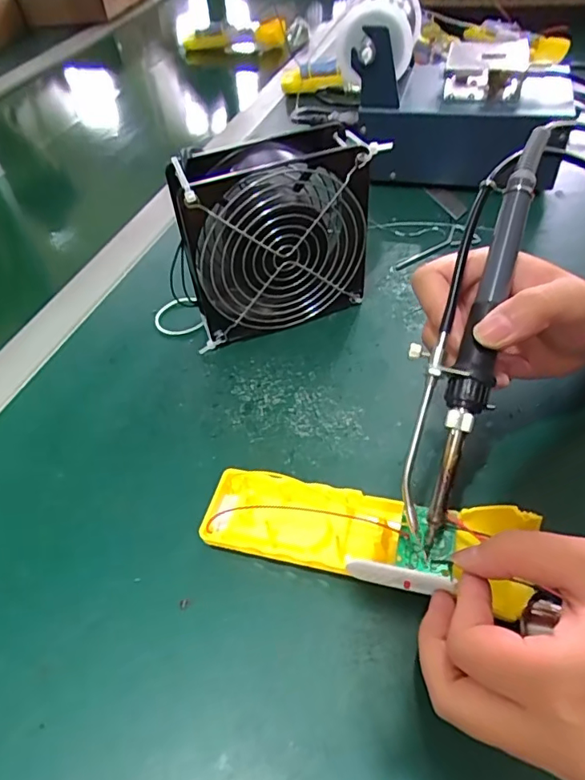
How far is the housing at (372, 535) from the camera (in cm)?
26.3
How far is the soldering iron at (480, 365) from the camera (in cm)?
25.2
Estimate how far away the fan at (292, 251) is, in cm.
35.5
